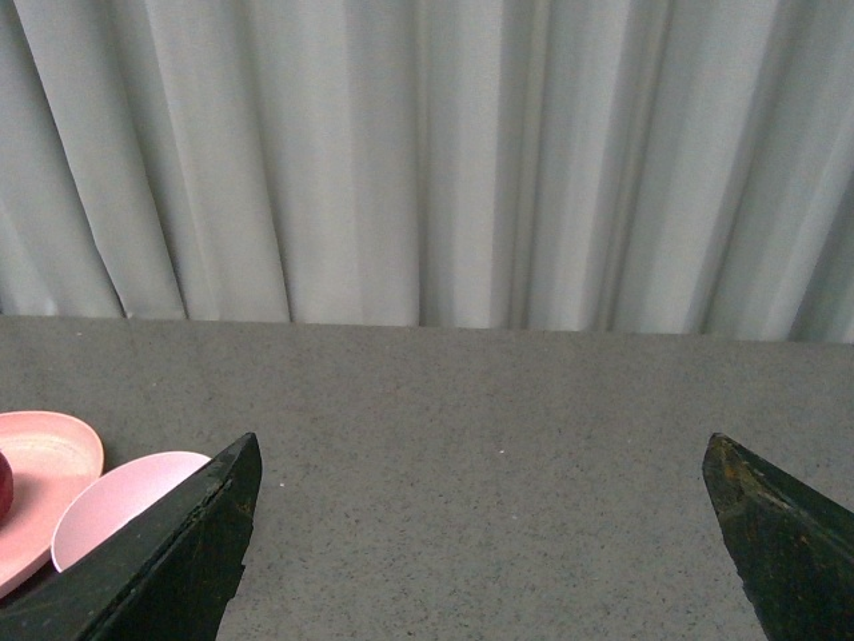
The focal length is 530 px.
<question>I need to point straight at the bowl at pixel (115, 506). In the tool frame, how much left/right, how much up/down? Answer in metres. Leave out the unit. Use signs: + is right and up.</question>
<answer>-0.259, -0.266</answer>
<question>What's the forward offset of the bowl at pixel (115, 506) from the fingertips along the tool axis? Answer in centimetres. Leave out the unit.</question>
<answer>21.6</answer>
